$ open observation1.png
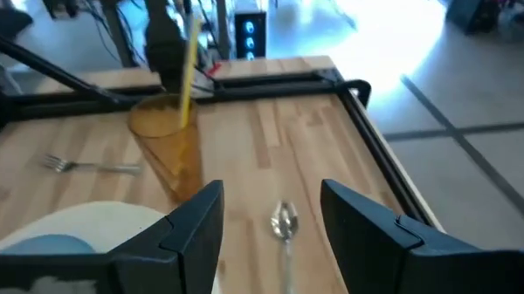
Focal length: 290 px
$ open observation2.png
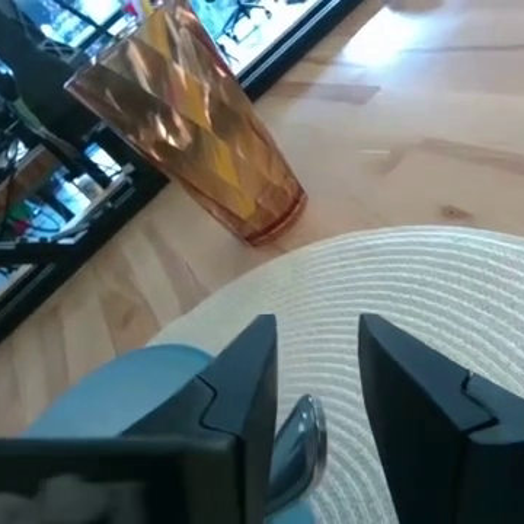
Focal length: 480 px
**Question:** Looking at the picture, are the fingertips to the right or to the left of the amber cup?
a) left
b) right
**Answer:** b)

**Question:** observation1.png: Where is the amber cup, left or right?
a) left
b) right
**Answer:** a)

